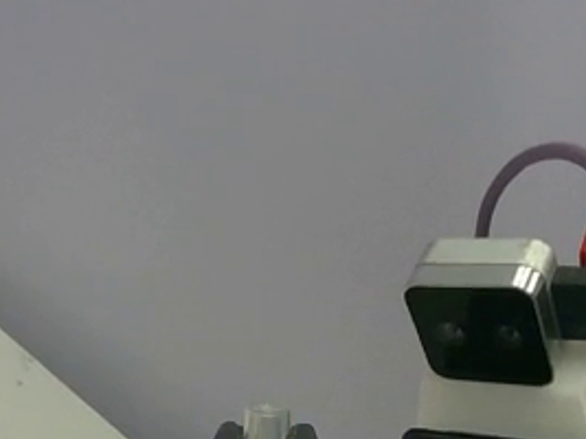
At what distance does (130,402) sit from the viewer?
842 millimetres

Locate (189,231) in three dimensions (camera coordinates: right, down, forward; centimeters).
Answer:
(-9.8, 1.3, 82.3)

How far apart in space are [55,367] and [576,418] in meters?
0.712

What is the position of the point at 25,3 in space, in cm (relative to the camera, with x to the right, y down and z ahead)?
(-26.3, -20.9, 88.4)

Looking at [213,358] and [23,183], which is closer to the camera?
[213,358]

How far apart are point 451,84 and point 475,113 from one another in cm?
3.2

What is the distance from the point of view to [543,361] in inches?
9.72

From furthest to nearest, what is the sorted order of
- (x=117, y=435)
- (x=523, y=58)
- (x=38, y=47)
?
(x=38, y=47), (x=117, y=435), (x=523, y=58)

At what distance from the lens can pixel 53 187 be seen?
87.3cm

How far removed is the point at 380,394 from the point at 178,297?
216 mm

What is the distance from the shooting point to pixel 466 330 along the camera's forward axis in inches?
9.93

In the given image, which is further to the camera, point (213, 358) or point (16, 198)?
point (16, 198)

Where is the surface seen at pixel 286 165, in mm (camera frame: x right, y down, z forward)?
(-6, -46, 792)

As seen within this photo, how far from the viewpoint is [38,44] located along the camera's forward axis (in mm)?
879

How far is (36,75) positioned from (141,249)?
205mm

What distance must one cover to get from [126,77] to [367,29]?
0.783 feet

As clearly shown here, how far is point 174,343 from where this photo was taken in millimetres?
827

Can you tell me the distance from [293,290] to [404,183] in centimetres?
14.1

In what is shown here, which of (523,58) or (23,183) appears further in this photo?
(23,183)

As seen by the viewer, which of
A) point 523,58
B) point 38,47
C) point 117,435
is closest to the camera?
point 523,58

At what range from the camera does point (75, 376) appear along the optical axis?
2.827ft

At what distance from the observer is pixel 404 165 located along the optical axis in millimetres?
756

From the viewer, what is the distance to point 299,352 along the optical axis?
2.578ft
